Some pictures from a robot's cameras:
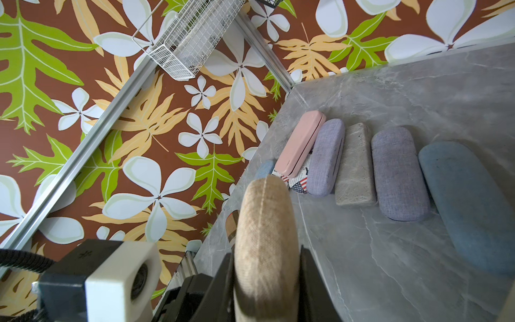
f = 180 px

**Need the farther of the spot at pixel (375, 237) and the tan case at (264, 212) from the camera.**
spot at pixel (375, 237)

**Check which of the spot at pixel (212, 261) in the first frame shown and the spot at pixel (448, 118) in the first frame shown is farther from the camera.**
spot at pixel (212, 261) in the first frame shown

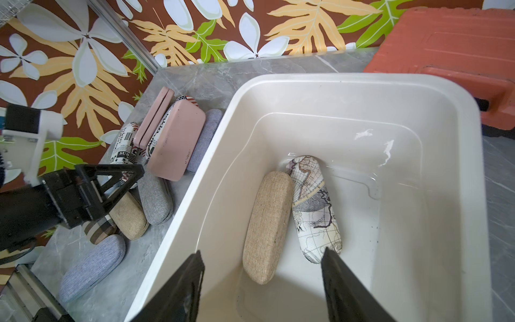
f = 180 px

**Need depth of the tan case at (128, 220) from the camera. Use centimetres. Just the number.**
39.8

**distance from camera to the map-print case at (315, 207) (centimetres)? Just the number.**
27.7

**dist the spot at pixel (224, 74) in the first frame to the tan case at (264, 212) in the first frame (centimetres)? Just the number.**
63.0

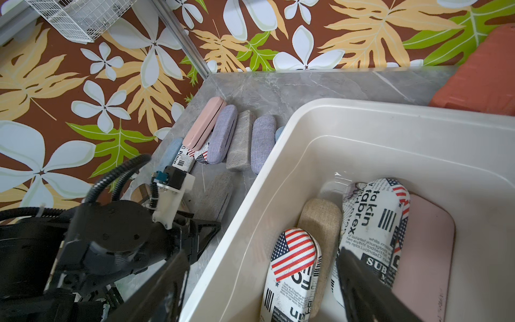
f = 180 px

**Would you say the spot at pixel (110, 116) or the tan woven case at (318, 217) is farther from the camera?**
spot at pixel (110, 116)

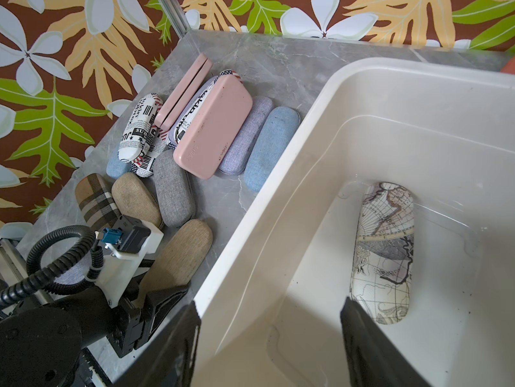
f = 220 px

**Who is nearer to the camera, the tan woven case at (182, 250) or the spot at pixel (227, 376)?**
spot at pixel (227, 376)

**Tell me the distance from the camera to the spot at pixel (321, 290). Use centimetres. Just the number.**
28.4

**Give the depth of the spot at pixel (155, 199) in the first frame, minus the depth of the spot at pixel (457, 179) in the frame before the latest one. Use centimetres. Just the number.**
37.5

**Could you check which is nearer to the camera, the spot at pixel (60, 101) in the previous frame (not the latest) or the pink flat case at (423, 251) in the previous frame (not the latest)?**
pink flat case at (423, 251) in the previous frame (not the latest)

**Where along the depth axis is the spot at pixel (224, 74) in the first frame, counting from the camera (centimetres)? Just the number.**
62.2

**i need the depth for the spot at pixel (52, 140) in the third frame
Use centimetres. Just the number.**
49.9

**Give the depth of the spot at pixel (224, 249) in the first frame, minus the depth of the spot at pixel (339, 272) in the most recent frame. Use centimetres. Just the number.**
24.5

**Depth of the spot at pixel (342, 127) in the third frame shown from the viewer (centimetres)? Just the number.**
23.2

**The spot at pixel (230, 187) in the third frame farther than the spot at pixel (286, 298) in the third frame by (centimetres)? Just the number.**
21.3

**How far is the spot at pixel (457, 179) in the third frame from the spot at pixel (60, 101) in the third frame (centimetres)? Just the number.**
83.0

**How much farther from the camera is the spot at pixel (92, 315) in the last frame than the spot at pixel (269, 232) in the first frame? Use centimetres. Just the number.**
15.7

